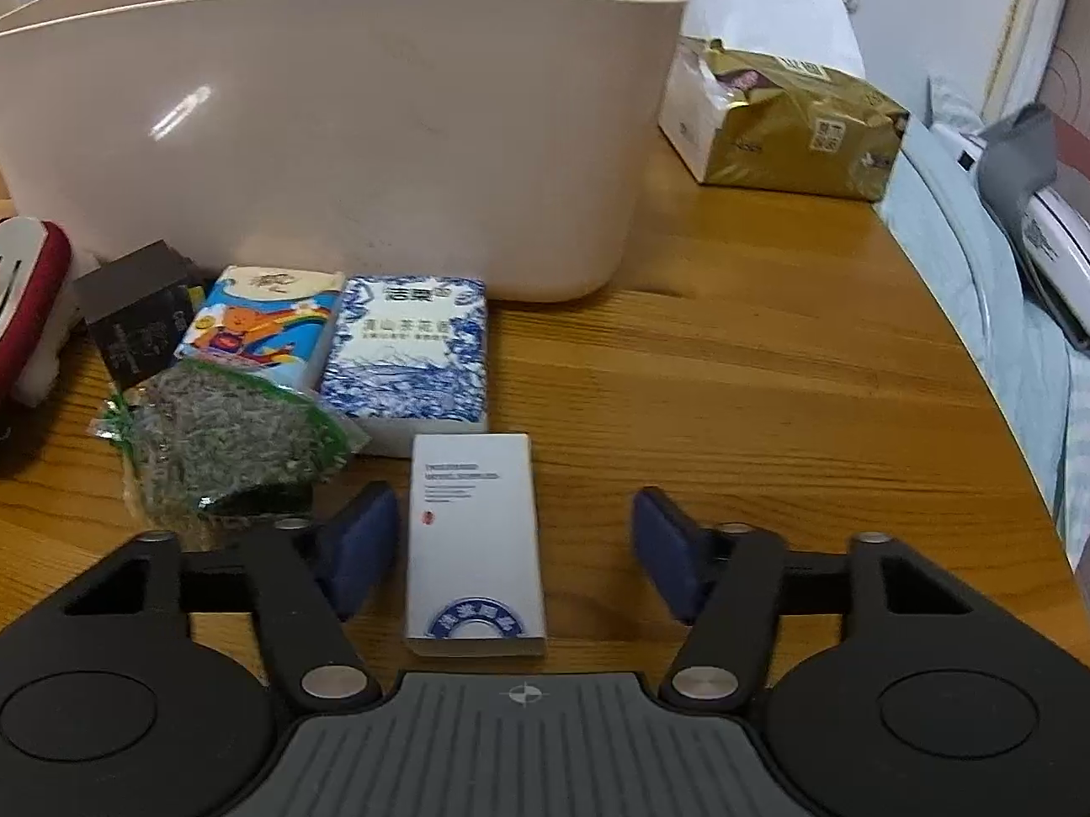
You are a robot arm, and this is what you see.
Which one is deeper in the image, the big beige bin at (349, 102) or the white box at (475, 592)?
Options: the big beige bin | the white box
the big beige bin

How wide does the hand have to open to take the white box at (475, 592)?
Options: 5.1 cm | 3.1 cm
3.1 cm

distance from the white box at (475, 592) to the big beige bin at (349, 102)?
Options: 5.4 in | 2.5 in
5.4 in

